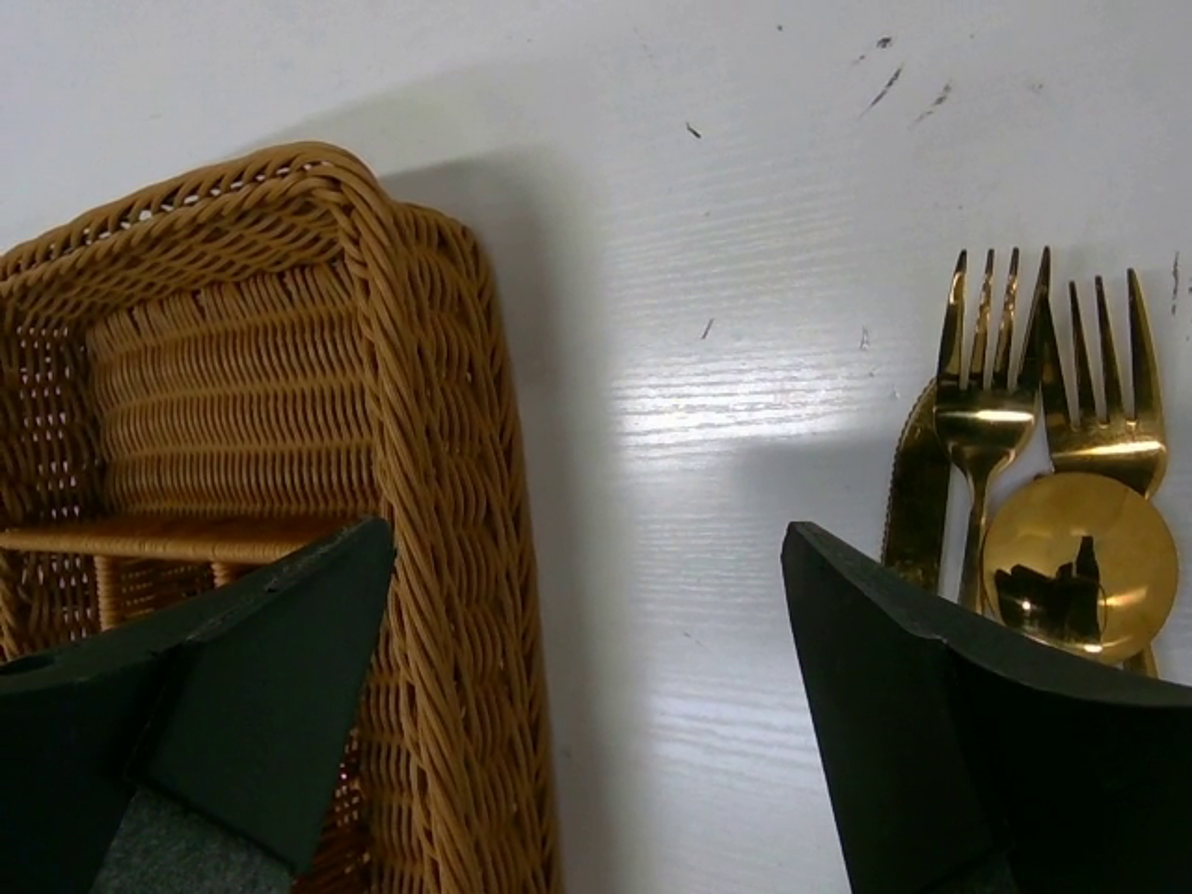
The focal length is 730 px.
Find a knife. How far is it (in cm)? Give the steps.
Pixel: (917, 485)
Edge pixels: (892, 483), (947, 489)
Size in pixels = sqrt((947 - 892)^2 + (489 - 483)^2) = 55 px
Real size: about 1.4 cm
Distance from the camera = focal length * real size / size in pixels = 730 * 1.4 / 55 = 18.6 cm
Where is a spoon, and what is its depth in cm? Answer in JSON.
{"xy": [1081, 559], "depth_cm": 17.6}
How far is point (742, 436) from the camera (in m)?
0.221
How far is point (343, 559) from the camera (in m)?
0.124
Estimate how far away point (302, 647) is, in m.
0.108
